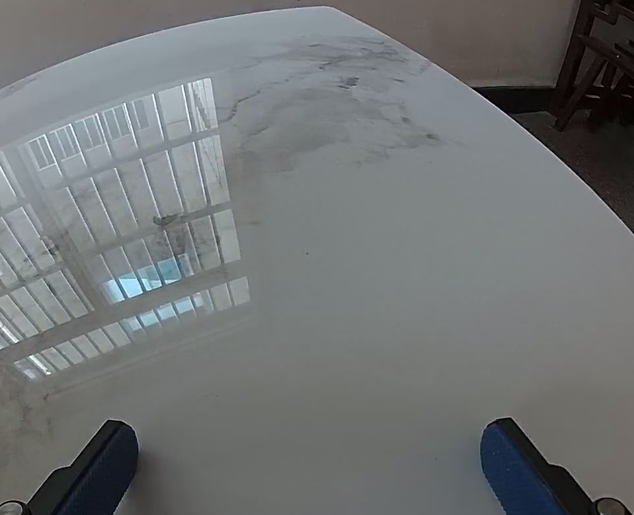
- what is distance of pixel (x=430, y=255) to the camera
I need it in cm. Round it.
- 16 cm.
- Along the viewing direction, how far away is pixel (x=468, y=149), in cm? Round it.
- 22 cm.
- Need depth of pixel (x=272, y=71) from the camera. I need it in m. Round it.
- 0.28 m.
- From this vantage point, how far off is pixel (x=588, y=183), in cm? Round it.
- 128 cm.
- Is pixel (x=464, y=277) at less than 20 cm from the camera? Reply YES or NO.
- YES.
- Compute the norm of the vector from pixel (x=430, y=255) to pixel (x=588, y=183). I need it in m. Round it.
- 1.52 m.
